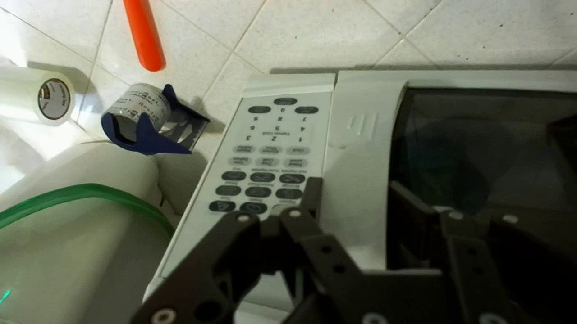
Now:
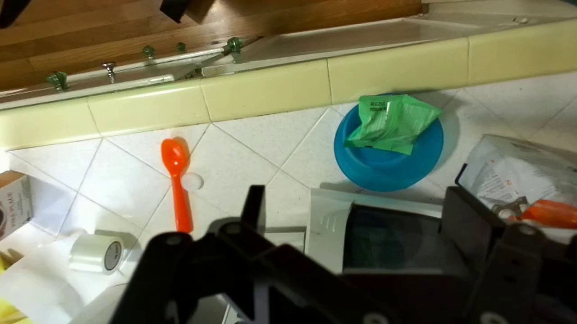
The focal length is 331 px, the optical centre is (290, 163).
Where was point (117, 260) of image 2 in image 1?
[67, 107]
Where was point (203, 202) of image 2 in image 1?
[175, 15]
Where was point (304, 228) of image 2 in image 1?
[335, 68]
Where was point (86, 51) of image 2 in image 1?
out of view
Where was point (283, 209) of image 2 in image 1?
[304, 31]
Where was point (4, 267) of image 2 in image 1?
out of view
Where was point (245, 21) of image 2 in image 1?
out of view
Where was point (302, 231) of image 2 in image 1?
[332, 72]
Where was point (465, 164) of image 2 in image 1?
out of view
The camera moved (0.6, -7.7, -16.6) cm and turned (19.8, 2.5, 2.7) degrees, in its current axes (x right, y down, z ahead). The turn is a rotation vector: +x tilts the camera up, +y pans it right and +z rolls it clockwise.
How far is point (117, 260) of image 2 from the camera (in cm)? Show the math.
Same point in image 1: (67, 107)
Lens distortion: small
Corrected for the turn = (67, 107) rotated by (-19.8, -2.5, -2.7) degrees = (44, 234)
Disparity in x = 44 - 117 = -73 px
Pixels from centre = 44 - 290 = -246 px
Depth = (focal length * move right - pixels from centre * move ahead) / disparity = (331 * 0.6 - (-246) * (-16.6)) / (-73) = (198.6 - 4083.6) / (-73) = -3885 / (-73) = 53.2 cm
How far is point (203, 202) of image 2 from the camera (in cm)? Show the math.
Same point in image 1: (175, 15)
Lens distortion: small
Corrected for the turn = (175, 15) rotated by (-19.8, -2.5, -2.7) degrees = (165, 142)
Disparity in y = 142 - 202 = -60 px
Pixels from centre = 142 - 163 = -21 px
Depth = (focal length * move down - pixels from centre * move ahead) / disparity = (331 * (-7.7) - (-21) * (-16.6)) / (-60) = (-2548.7 - 348.6) / (-60) = -2897.3 / (-60) = 48.3 cm
